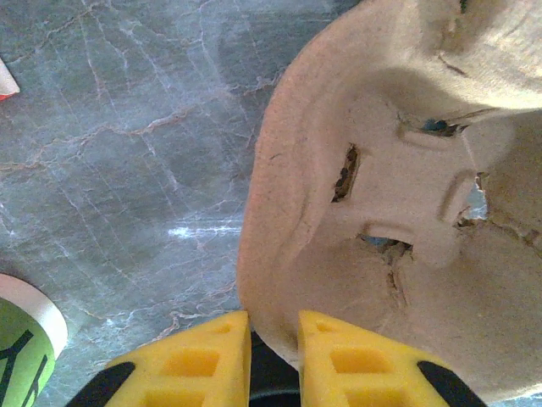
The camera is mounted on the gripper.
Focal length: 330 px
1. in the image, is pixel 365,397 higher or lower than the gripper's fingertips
lower
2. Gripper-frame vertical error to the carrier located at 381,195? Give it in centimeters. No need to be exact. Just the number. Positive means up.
2
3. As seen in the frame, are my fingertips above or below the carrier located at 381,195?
below
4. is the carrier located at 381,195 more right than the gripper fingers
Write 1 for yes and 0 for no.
1
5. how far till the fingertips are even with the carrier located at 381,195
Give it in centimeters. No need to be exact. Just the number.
4
